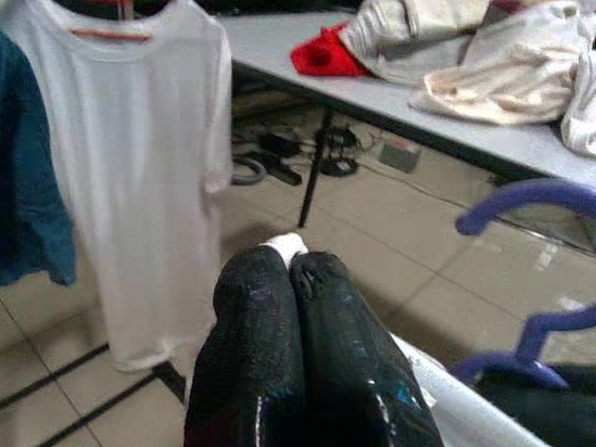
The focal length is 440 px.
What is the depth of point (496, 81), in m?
0.570
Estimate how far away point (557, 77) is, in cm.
55.5
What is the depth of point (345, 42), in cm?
67.2
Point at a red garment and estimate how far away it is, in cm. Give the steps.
Position in the image: (321, 56)
Opposite edges: (301, 73), (348, 50)
Span in the image = sqrt((348 - 301)**2 + (73 - 50)**2) = 52 px
True span ~ 8.5 cm
Depth = focal length * true span / span in the image = 440 * 8.5 / 52 = 71.9 cm
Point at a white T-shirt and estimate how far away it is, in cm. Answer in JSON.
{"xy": [138, 109], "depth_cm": 67.2}
